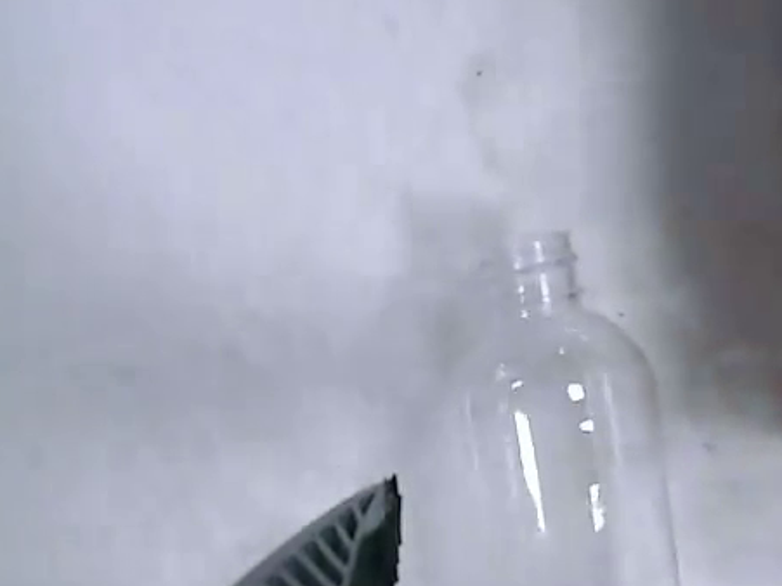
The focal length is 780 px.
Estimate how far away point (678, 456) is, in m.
0.177
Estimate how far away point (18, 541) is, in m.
0.198
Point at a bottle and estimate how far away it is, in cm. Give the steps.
Location: (547, 550)
Edge pixels: (428, 534), (667, 509)
Apparent span = √((667 − 428)² + (534 − 509)²) = 240 px
Physical span ≈ 5.6 cm
Distance = focal length × physical span / apparent span = 780 × 5.6 / 240 = 18.2 cm
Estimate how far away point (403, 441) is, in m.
0.182
